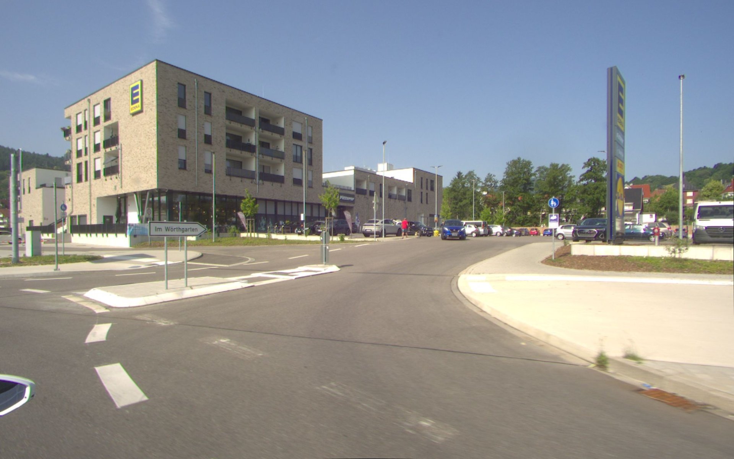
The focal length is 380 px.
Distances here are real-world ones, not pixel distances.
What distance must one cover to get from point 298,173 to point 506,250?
3640 centimetres

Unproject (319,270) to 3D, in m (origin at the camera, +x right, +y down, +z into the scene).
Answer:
(-2.05, 1.38, 15.86)

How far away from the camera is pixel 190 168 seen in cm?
3968

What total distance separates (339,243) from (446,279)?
54.8 feet

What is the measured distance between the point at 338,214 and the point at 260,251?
3876 cm

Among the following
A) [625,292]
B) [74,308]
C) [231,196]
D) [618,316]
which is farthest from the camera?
[231,196]

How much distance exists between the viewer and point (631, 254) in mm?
16163

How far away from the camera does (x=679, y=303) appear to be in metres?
7.81

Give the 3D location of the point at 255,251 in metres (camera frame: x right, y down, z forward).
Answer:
(-7.90, 1.05, 26.52)

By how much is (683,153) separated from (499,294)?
1569 centimetres

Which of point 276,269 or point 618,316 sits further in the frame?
point 276,269

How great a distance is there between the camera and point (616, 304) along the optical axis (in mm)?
7755

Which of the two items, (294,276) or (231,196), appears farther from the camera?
(231,196)

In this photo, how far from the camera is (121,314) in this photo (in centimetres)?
796

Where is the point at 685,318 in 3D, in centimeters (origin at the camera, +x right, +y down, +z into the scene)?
(554, 137, 654)

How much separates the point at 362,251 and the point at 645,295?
1689cm

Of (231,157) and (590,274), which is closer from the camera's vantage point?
(590,274)

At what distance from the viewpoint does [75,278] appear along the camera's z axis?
14.6m

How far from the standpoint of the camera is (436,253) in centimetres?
2197

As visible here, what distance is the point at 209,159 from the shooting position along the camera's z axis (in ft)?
137

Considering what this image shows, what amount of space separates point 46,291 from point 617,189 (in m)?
22.6

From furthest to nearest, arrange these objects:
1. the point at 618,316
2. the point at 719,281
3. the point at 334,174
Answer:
the point at 334,174 → the point at 719,281 → the point at 618,316

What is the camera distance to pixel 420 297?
9623mm
